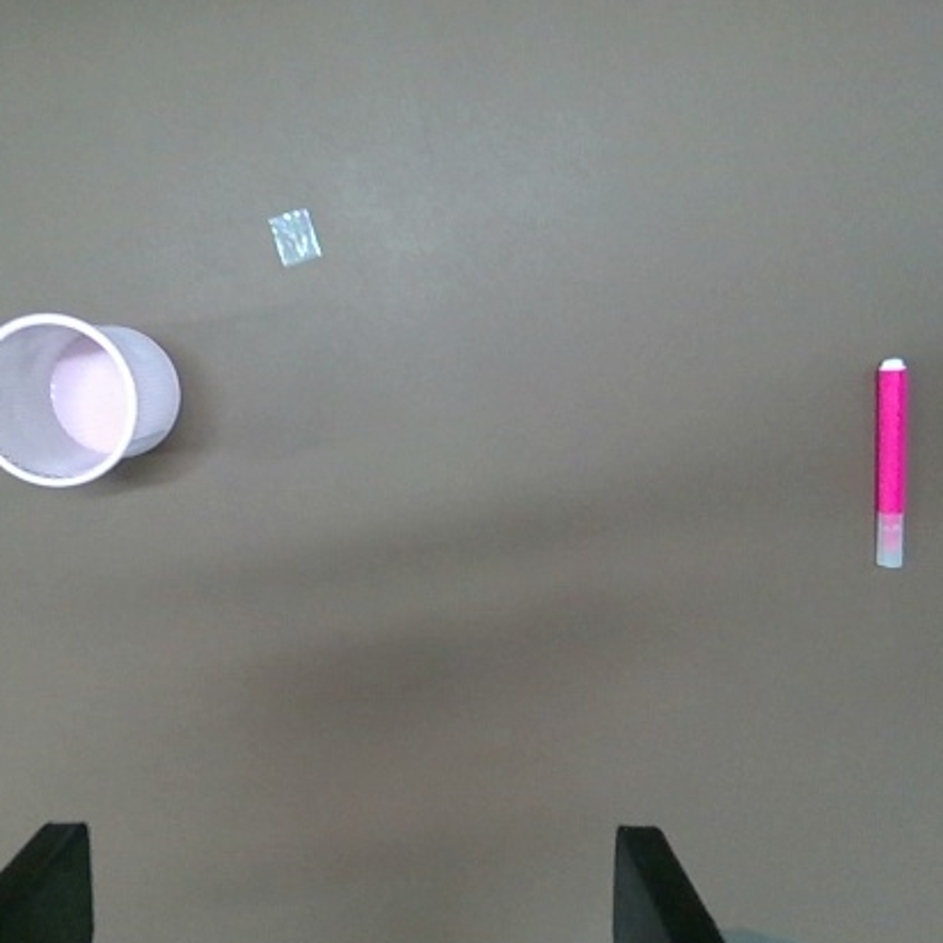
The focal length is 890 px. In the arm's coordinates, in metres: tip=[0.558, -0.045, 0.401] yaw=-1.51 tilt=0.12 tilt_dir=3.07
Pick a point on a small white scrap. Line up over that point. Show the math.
Small white scrap: at (296, 239)
Where the gripper would land: (406, 478)
Error right in the image ~ -0.063 m
Error up in the image ~ 0.148 m
Image right, in the arm's axes = (cos(yaw), sin(yaw)) = (cos(-1.51), sin(-1.51)) = (0.061, -0.998)
Image up, in the arm's axes = (-sin(yaw), cos(yaw)) = (0.998, 0.061)
Move = error right * image right + error up * image up = -0.063 * (0.061, -0.998) + 0.148 * (0.998, 0.061) = (0.144, 0.072) m
Target = tip + move = (0.558, -0.045) + (0.144, 0.072) = (0.702, 0.027) m
Distance to move = sqrt(0.144**2 + 0.072**2) = 0.161 m
Lined up before the move (within 0.02 m)? 0.161 >= 0.02, so no
